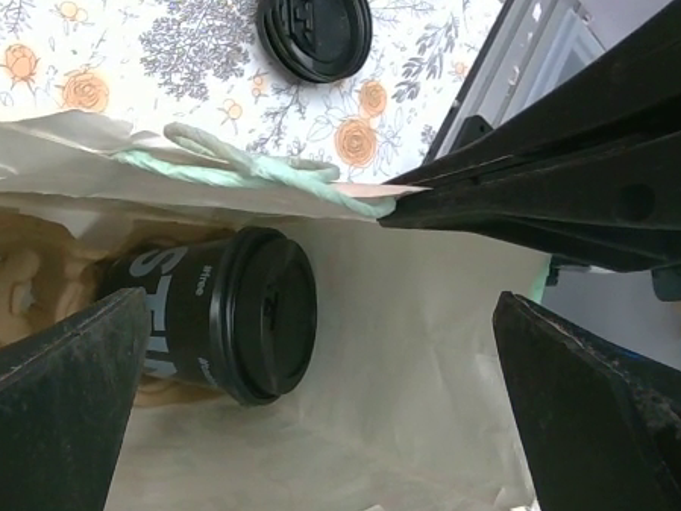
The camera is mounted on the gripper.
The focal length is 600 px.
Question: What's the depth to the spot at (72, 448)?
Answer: 4.2 inches.

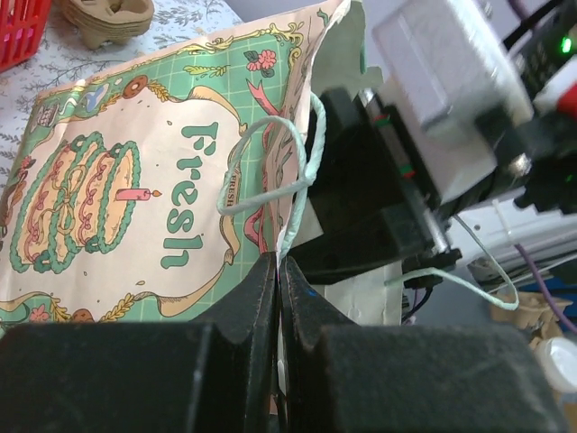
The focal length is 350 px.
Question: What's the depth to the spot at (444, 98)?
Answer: 3.9 inches.

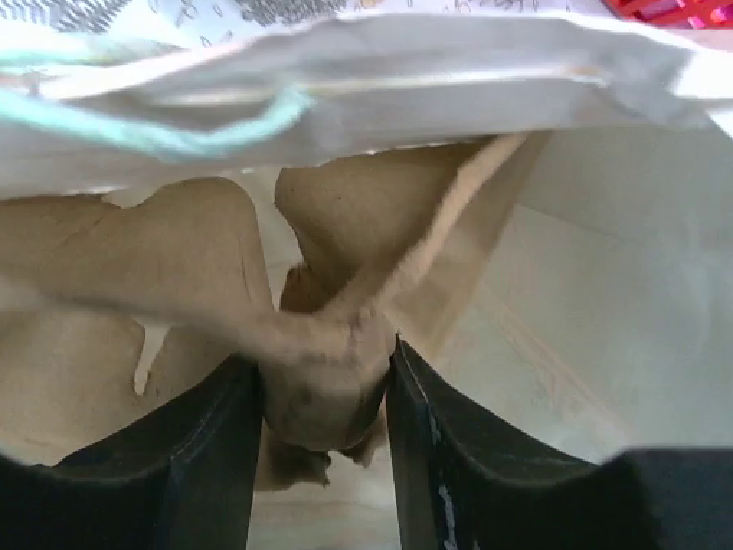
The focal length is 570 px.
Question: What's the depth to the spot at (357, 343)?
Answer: 4.8 inches.

